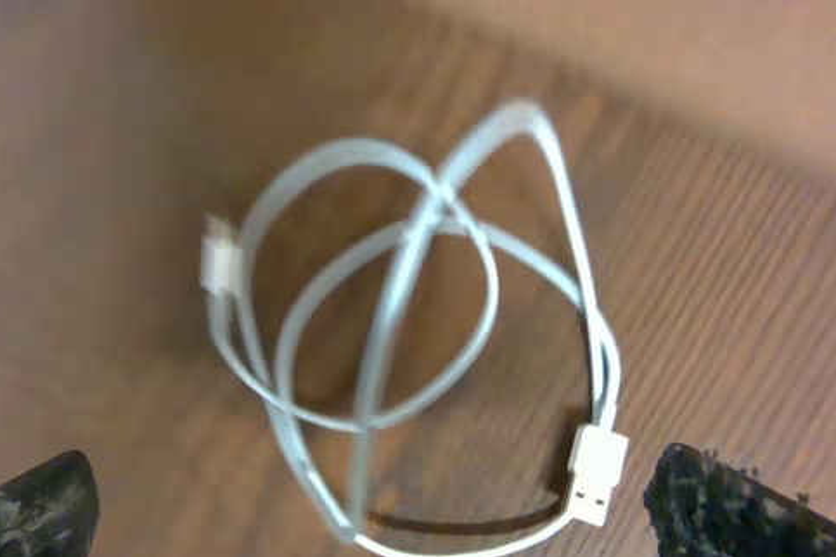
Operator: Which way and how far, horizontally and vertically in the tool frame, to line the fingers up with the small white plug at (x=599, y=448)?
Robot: Right by 0.075 m; down by 0.042 m.
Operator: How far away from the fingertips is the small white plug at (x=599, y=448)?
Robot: 0.111 m.
